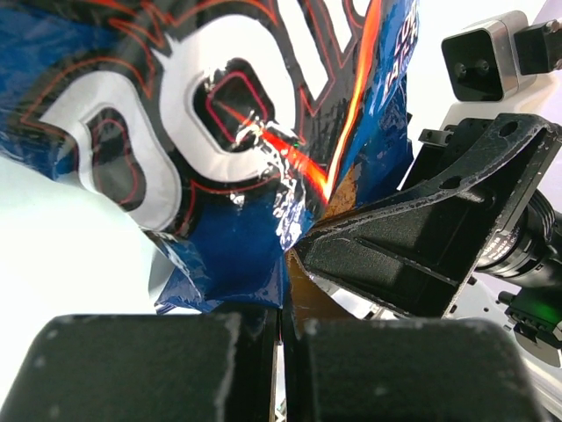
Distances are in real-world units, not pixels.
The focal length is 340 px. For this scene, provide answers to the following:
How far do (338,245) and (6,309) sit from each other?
0.14 metres

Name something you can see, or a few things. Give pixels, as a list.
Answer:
- bag (219, 176)

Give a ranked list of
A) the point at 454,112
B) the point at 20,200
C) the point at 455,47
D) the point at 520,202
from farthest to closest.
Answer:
the point at 454,112, the point at 455,47, the point at 520,202, the point at 20,200

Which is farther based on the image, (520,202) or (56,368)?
(520,202)

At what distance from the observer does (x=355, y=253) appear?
0.16m

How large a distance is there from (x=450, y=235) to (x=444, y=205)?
0.050 ft

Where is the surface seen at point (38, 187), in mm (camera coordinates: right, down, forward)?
(-83, -8, 115)

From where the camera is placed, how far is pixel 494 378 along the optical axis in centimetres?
2.9

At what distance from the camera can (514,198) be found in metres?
0.16

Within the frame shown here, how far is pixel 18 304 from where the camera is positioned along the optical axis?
13.5 cm

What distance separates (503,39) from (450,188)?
0.12m

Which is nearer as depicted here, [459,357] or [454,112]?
[459,357]

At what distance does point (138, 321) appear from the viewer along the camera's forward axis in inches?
1.28

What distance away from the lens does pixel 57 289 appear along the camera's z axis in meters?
0.14

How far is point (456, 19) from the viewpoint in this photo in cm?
30.2

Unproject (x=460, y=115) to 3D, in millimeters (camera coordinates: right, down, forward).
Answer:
(127, -68, 240)

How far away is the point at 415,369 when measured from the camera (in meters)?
0.03

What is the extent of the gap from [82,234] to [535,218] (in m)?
0.24
